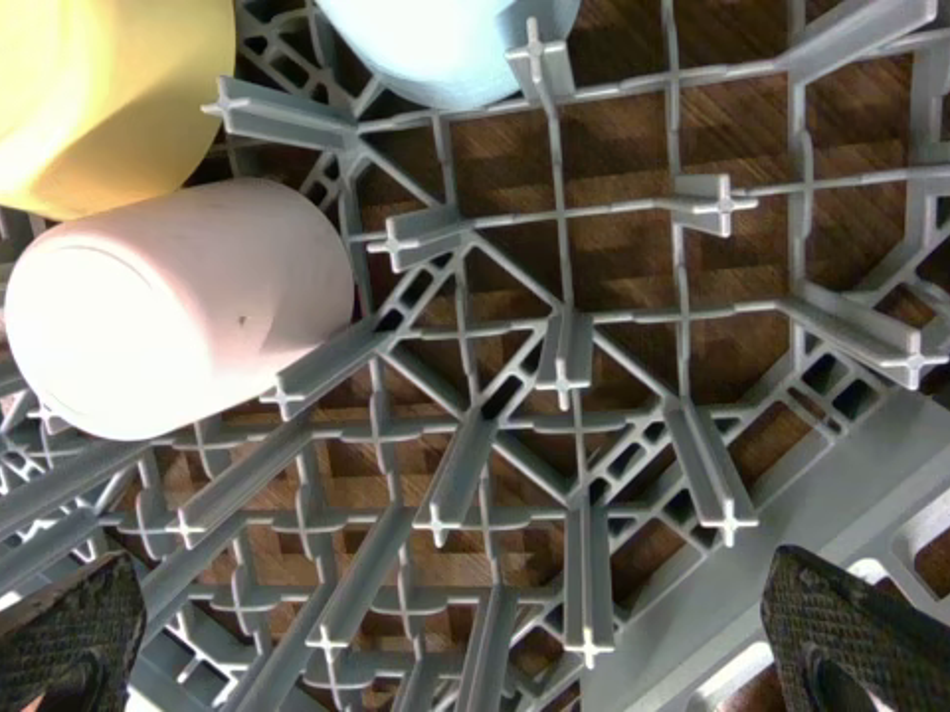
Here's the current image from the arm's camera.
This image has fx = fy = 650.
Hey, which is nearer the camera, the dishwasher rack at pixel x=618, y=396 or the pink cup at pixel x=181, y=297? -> pink cup
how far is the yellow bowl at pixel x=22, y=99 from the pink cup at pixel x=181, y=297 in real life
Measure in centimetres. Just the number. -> 6.8
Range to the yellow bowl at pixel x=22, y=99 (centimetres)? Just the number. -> 16.1
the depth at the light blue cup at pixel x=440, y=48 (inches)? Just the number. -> 6.1
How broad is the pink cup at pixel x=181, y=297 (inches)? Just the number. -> 2.3
